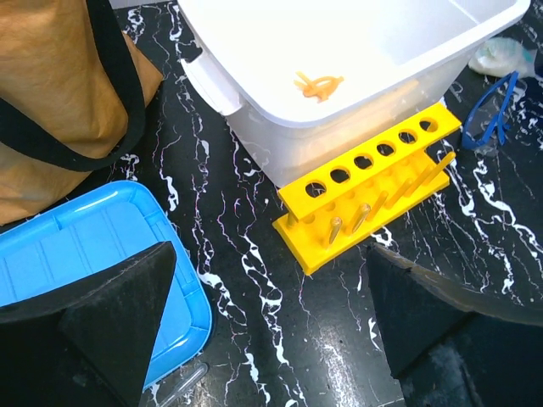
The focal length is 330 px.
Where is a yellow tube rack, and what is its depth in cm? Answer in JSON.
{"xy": [365, 207], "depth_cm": 33.5}
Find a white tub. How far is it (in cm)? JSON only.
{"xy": [399, 51], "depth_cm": 50.9}
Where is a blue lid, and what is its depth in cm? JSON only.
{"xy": [89, 233], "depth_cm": 40.3}
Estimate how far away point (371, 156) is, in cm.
35.8
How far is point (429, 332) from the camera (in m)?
0.090
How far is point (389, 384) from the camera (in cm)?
34.7
